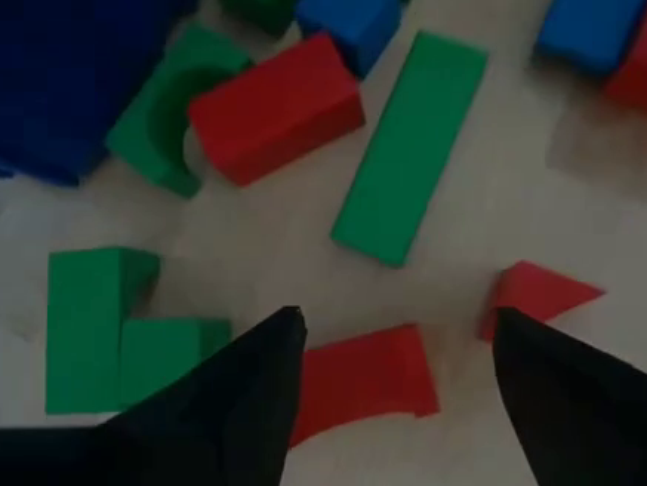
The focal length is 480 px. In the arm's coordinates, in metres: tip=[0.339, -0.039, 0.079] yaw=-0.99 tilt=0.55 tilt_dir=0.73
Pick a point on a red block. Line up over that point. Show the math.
Red block: at (363, 381)
Where the gripper would land: (404, 332)
Gap right in the image ≈ -0.014 m
Gap up in the image ≈ -0.017 m
Image right, in the arm's axes = (cos(yaw), sin(yaw)) = (cos(-0.99), sin(-0.99)) = (0.549, -0.836)
Image up, in the arm's axes = (-sin(yaw), cos(yaw)) = (0.836, 0.549)
Move = gap right × image right + gap up × image up = -0.014 × (0.549, -0.836) + (-0.017) × (0.836, 0.549) = (-0.022, 0.002) m
New position = tip + move = (0.339, -0.039) + (-0.022, 0.002) = (0.317, -0.037) m
Length of the move = √((-0.022)² + 0.002²) = 0.022 m
Lined up already (within 0.02 m)? 0.022 ≥ 0.02, so no
